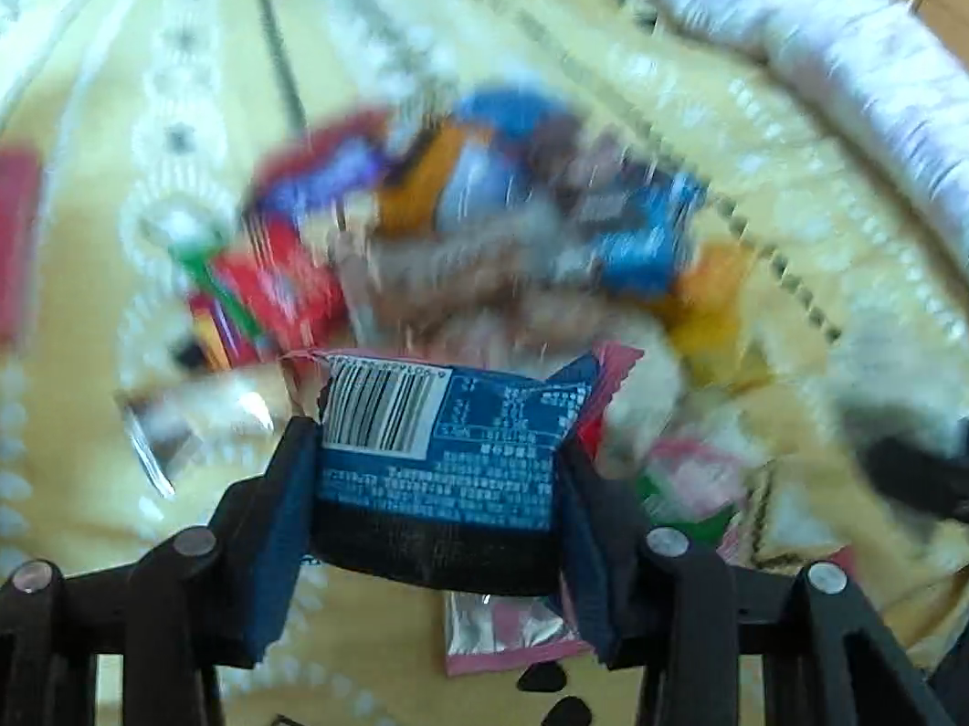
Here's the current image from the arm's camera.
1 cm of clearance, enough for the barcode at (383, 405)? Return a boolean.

false

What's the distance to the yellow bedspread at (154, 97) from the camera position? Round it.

The yellow bedspread at (154, 97) sits about 40 cm away.

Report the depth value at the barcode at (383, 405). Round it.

Depth: 10 cm.

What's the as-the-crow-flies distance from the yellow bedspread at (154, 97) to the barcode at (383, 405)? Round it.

Somewhere around 41 cm.

